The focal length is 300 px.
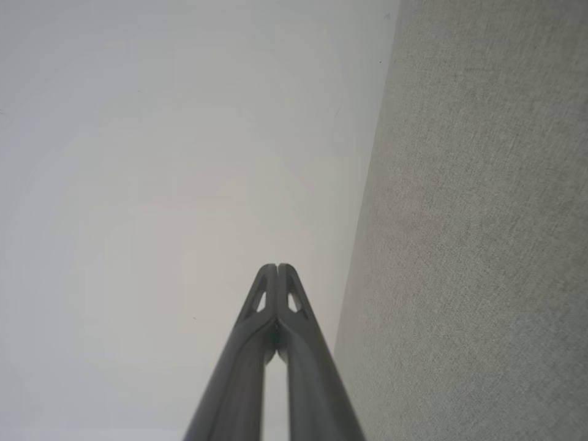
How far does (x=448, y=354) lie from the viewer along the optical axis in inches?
8.23

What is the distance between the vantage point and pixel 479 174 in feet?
0.592

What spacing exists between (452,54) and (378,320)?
25.3 cm

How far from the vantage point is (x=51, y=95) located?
0.424m

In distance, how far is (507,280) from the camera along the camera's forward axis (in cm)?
16.1

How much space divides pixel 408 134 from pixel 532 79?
0.409 ft

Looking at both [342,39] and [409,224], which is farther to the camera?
[342,39]

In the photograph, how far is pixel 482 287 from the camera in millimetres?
178

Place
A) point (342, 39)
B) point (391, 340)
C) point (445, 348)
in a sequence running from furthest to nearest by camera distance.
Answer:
point (342, 39) → point (391, 340) → point (445, 348)

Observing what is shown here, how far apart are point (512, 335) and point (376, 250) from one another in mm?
184

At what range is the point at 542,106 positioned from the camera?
0.466ft

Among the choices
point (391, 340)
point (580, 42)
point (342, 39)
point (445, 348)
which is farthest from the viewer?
point (342, 39)

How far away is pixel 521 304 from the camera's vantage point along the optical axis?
15.3 cm

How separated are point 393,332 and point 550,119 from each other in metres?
0.218

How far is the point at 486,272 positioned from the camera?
6.89 inches

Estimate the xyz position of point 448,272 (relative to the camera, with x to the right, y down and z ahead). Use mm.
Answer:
(103, 35, 208)

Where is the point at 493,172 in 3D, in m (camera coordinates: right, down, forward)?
(0.109, -0.026, 0.171)

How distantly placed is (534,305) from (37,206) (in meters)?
0.660

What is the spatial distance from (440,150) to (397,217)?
0.082 metres

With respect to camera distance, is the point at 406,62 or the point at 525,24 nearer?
the point at 525,24

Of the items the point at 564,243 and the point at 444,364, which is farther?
the point at 444,364

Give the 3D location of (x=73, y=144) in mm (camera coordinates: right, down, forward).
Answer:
(-358, -123, 458)

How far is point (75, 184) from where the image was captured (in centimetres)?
48.2
